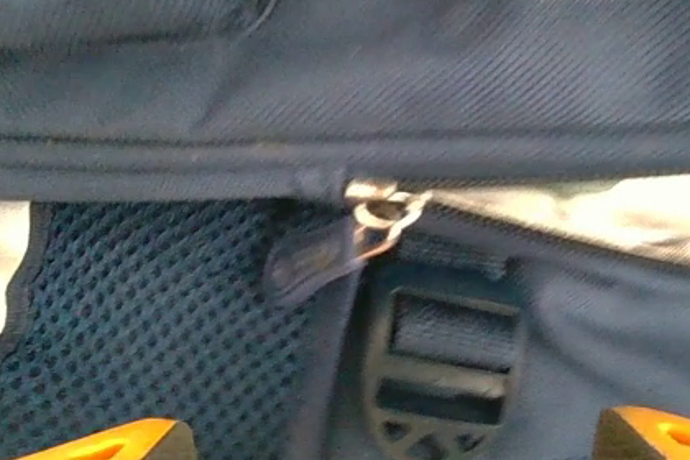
> Check the distance from my fingertips to the dark strap buckle at (439, 367). In metres, please. Round it.
0.04
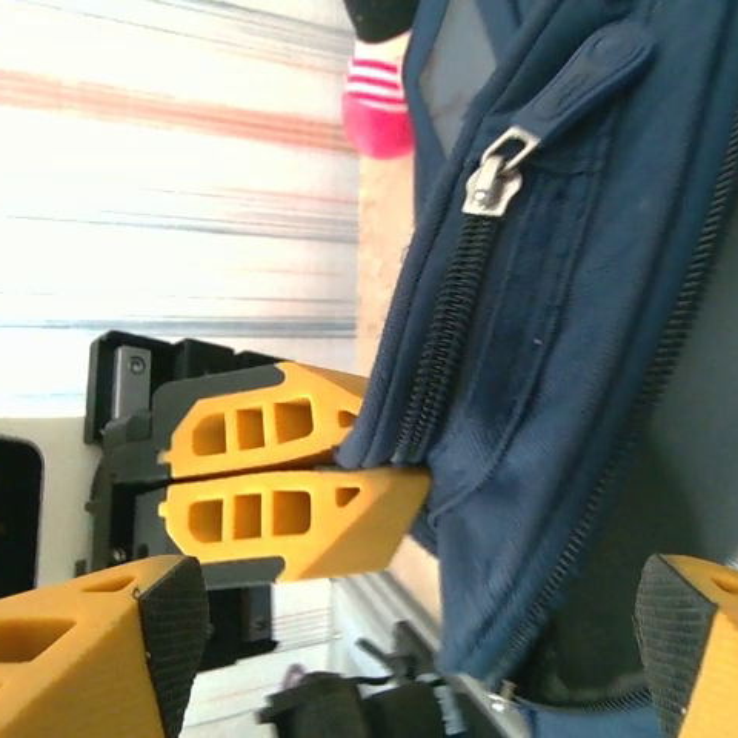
> Check the distance from my fingertips to the metal zipper slider at (495, 169). In metres, please. Round it.
0.08
